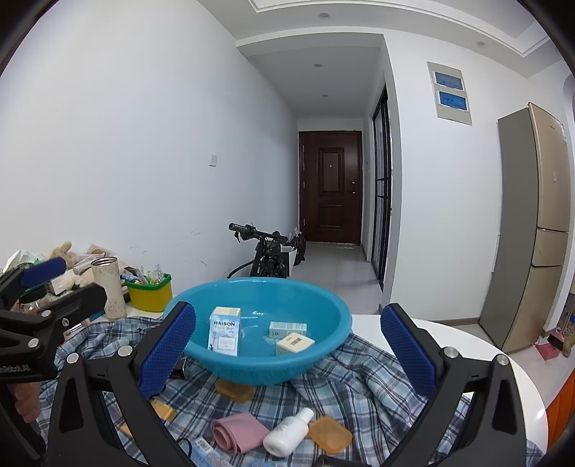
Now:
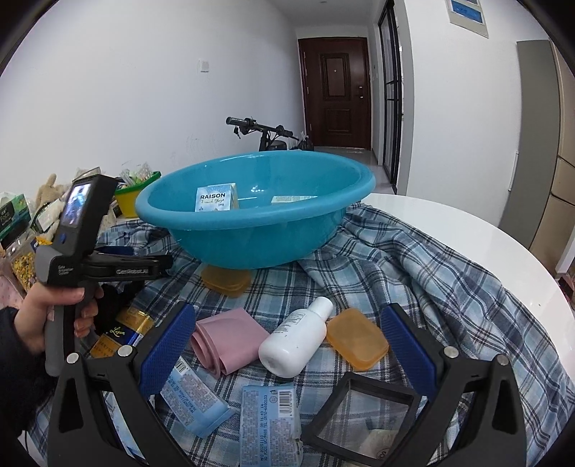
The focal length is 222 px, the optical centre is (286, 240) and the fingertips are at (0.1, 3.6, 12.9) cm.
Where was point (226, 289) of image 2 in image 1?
[235, 397]
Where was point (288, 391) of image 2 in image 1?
[282, 464]
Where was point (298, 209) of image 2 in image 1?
[293, 360]
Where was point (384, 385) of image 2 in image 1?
[348, 462]
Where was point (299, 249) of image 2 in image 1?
[291, 377]
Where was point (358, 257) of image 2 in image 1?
[335, 377]
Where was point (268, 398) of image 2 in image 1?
out of view
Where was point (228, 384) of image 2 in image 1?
[239, 459]
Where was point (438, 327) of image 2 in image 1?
[389, 427]
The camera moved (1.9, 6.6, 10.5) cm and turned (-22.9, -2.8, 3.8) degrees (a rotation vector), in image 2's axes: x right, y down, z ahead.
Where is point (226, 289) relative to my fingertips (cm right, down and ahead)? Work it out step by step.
Same point in image 1: (235, 397)
Lens distortion: too large to triangulate
Estimated depth: about 25.0 cm
Right of the camera: about -7.1 cm
Down from the camera: about 5.8 cm
From the fingertips = (right, down, depth) - fingertips = (-7.1, 5.8, 25.0) - (0.1, 3.6, 12.9) = (-7.2, 2.2, 12.1) cm
Is that point where the fingertips would close? no
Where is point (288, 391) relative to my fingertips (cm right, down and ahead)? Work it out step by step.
Same point in image 1: (282, 464)
Lens distortion: too large to triangulate
Estimated depth: about 14.0 cm
Right of the camera: about 0.2 cm
Down from the camera: about 11.5 cm
From the fingertips = (right, down, depth) - fingertips = (0.2, 11.5, 14.0) - (0.1, 3.6, 12.9) = (0.1, 7.9, 1.1) cm
Is that point where the fingertips would close? no
